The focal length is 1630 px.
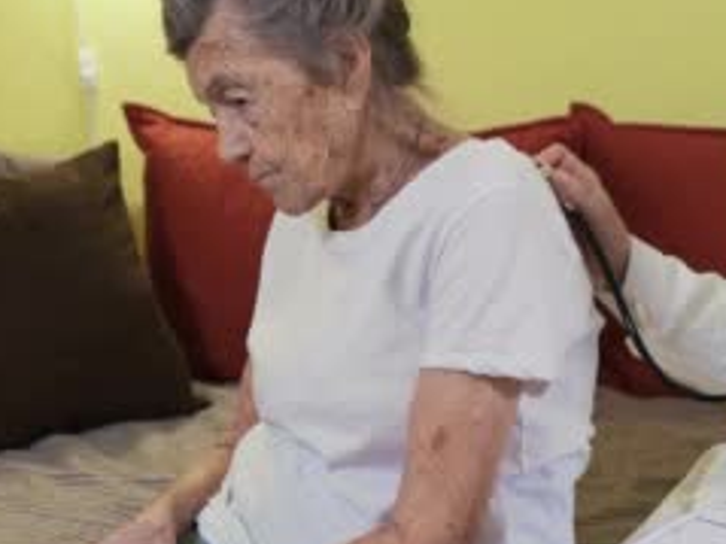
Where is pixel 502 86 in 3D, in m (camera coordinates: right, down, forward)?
(0.23, -0.31, 2.68)

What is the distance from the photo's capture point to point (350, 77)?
144cm

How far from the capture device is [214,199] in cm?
247

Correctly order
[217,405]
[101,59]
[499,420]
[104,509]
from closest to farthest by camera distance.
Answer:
[499,420] → [104,509] → [217,405] → [101,59]

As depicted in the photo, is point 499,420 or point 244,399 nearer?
point 499,420

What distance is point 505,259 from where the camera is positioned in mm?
1351

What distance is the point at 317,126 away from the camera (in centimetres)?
143

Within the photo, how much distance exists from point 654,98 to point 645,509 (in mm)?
919

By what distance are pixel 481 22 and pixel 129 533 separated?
134 centimetres

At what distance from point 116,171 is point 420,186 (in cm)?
110

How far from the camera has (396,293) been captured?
55.5 inches

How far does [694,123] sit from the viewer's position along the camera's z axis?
257 centimetres

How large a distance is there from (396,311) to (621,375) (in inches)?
39.5

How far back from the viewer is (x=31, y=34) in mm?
2928

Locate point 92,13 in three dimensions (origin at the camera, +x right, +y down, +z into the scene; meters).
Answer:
(-0.47, -0.45, 2.88)

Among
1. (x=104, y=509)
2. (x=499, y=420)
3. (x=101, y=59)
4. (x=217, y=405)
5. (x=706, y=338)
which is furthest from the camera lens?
(x=101, y=59)

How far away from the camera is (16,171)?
2.39 metres

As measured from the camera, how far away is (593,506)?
1.88 m

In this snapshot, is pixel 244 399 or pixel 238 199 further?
pixel 238 199

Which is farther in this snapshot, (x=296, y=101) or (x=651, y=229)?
(x=651, y=229)

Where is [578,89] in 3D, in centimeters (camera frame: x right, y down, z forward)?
(35, -30, 264)

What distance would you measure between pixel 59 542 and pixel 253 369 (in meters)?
0.44

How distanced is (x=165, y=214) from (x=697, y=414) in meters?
0.86
